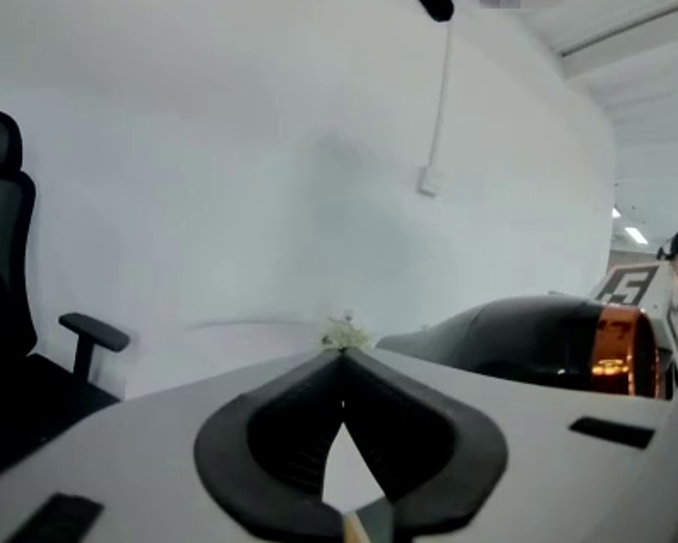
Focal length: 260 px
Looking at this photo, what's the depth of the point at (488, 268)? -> 103.4 centimeters
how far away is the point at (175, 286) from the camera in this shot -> 71.2 centimeters
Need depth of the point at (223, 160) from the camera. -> 71.6 centimeters
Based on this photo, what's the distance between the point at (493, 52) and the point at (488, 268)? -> 111.9 centimeters
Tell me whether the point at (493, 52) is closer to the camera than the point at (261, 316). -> no
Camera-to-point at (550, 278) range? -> 120.2 centimeters
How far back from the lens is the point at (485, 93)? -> 93.1 centimeters
